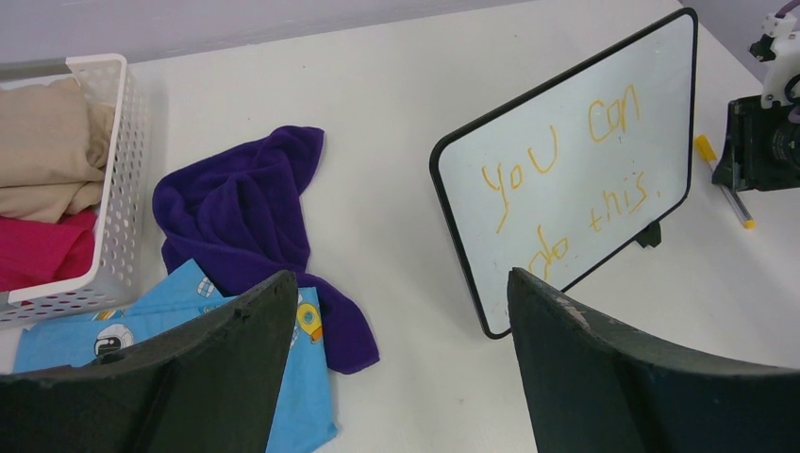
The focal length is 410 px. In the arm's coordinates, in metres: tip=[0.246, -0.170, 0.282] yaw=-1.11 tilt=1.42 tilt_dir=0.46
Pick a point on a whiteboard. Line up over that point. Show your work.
Whiteboard: at (559, 174)
Going straight down, the gripper lands at: (391, 395)
Gap right in the picture: about 0.141 m
Gap up in the picture: about 0.158 m
Picture right, in the arm's axes = (cos(yaw), sin(yaw)) = (cos(-1.11), sin(-1.11)) = (0.445, -0.896)
Picture up, in the arm's axes = (-sin(yaw), cos(yaw)) = (0.896, 0.445)
Move = gap right * picture right + gap up * picture up = 0.141 * (0.445, -0.896) + 0.158 * (0.896, 0.445) = (0.204, -0.056) m
Goal = tip + move = (0.246, -0.170) + (0.204, -0.056) = (0.450, -0.226) m
Distance to move = sqrt(0.204^2 + (-0.056)^2) = 0.212 m
Lined up before moving (within 0.02 m)? 0.212 >= 0.02, so no
